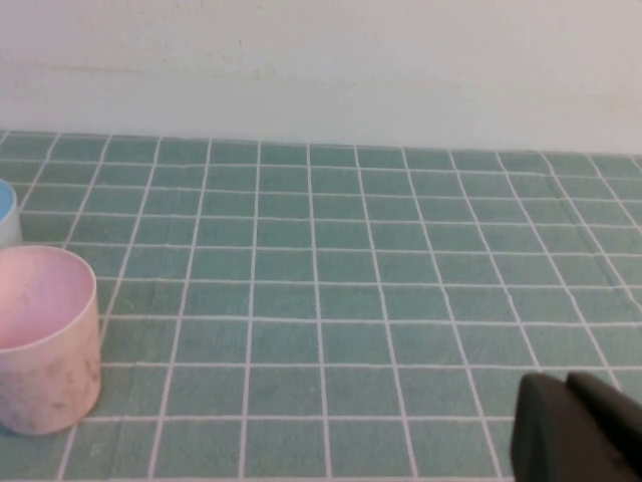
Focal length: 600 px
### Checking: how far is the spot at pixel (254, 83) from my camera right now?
52.8 cm

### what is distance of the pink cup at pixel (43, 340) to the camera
26.8 cm

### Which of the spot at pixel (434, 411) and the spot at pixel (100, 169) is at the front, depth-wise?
the spot at pixel (434, 411)

